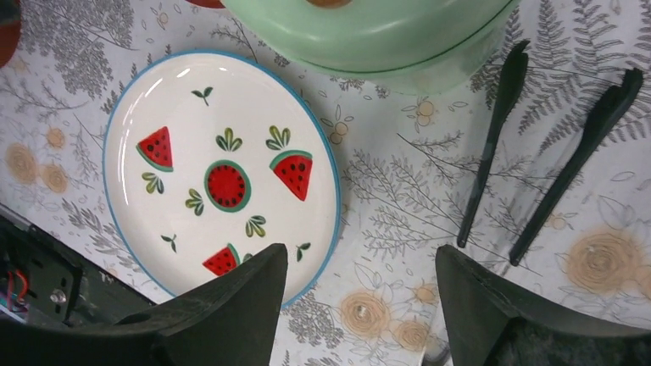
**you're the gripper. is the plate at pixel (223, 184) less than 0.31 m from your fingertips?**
Yes

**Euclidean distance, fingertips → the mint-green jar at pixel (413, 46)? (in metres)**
Roughly 0.08 m

